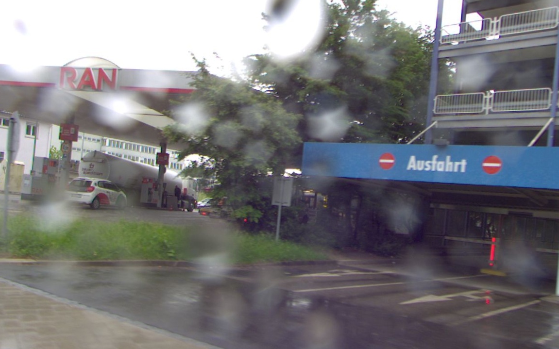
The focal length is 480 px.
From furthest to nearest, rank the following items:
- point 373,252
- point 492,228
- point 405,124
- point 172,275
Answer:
point 492,228, point 405,124, point 373,252, point 172,275

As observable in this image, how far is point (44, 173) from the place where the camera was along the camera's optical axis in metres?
22.7

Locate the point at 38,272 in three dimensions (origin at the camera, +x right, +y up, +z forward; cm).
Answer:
(-396, -155, 779)

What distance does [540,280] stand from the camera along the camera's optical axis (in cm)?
1649

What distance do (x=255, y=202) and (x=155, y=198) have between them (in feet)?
67.1

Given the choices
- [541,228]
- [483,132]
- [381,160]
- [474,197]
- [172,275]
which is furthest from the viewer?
[541,228]

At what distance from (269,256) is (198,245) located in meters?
2.01

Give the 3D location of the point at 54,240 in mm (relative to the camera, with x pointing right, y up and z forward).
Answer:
(-4159, -1181, 8787)

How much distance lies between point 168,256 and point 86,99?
1319 cm

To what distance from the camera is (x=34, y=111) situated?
83.3 ft

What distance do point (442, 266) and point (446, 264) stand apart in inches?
48.0

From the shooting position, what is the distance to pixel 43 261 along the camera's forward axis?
833cm

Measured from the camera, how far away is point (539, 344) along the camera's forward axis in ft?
22.1

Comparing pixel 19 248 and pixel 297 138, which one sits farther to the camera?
pixel 297 138

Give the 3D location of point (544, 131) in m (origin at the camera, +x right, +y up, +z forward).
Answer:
(9.37, 1.46, 17.12)

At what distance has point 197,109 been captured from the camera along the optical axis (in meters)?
13.6

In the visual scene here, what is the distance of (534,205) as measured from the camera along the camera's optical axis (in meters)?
18.3

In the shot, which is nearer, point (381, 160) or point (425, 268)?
point (381, 160)

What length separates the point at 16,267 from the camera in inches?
303

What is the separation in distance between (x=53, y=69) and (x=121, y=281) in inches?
512

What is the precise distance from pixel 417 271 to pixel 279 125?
648cm

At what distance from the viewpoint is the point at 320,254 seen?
578 inches

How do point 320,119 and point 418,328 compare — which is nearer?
point 320,119
